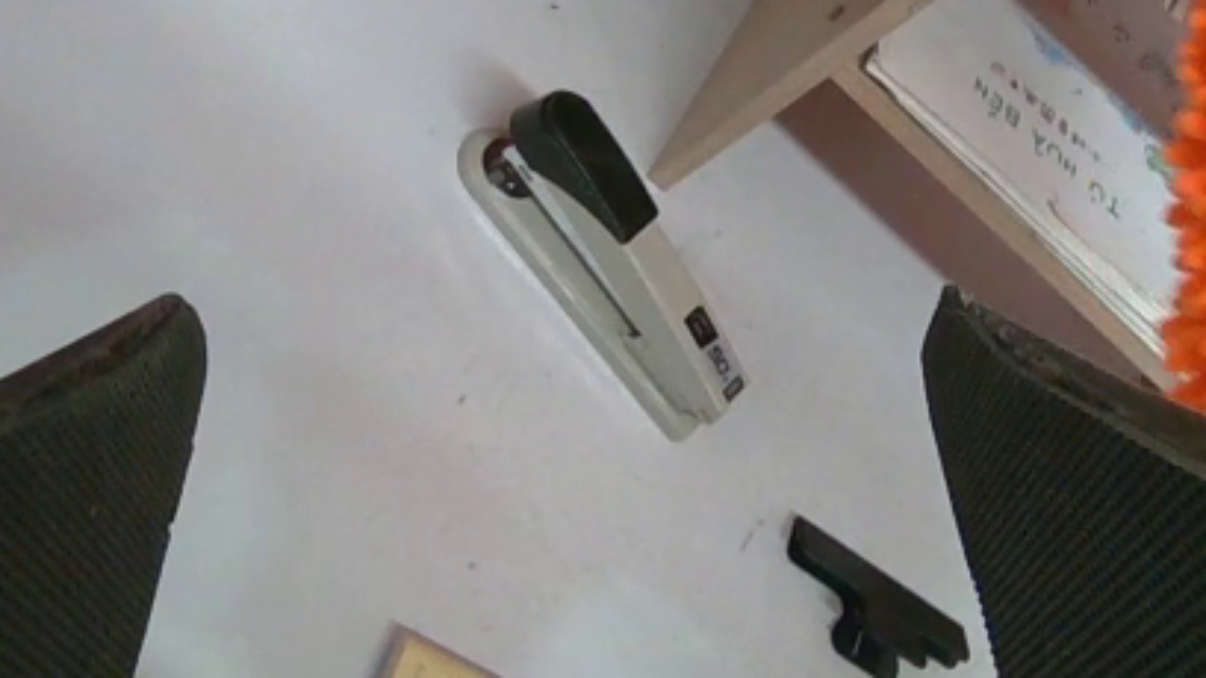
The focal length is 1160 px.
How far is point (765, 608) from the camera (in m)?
0.469
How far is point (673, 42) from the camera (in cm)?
58.2
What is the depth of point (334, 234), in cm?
43.8
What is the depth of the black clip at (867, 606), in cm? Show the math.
Actual size ≈ 3.7 cm
Edge pixels: (838, 650), (886, 580)
Apparent size = √((886 − 838)² + (650 − 580)²) = 85 px
Depth = focal length × actual size / apparent size = 1160 × 3.7 / 85 = 50.5 cm
